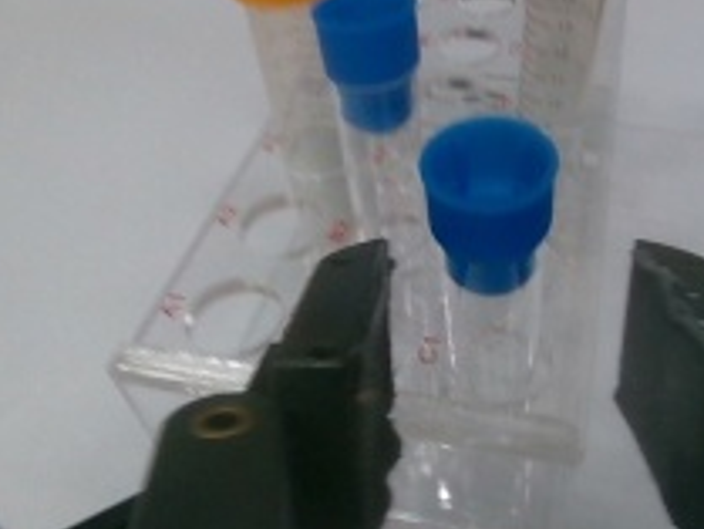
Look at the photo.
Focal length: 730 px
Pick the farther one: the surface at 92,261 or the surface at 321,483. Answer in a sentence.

Checking the surface at 92,261 against the surface at 321,483, the farther from the camera turns out to be the surface at 92,261.

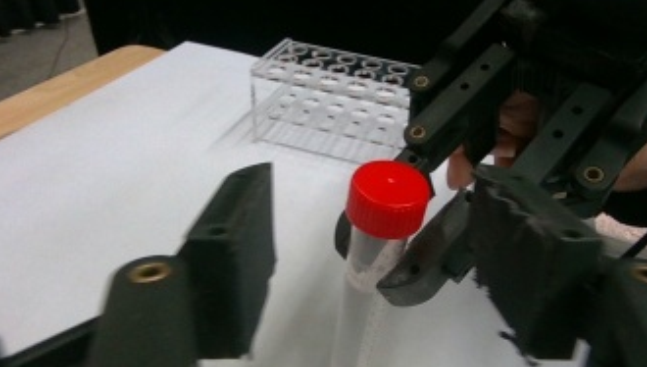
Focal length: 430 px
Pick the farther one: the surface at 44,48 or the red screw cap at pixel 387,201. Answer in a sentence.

Checking the surface at 44,48 against the red screw cap at pixel 387,201, the farther from the camera turns out to be the surface at 44,48.

